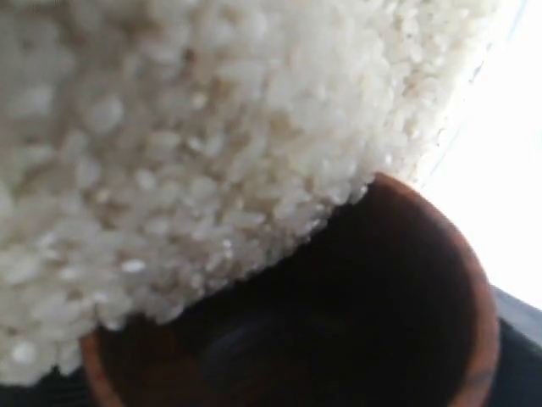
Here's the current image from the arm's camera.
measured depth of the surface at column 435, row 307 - 91 millimetres.
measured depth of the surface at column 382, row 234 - 102 millimetres.
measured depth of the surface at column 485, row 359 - 67 millimetres.
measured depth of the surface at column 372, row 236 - 104 millimetres.
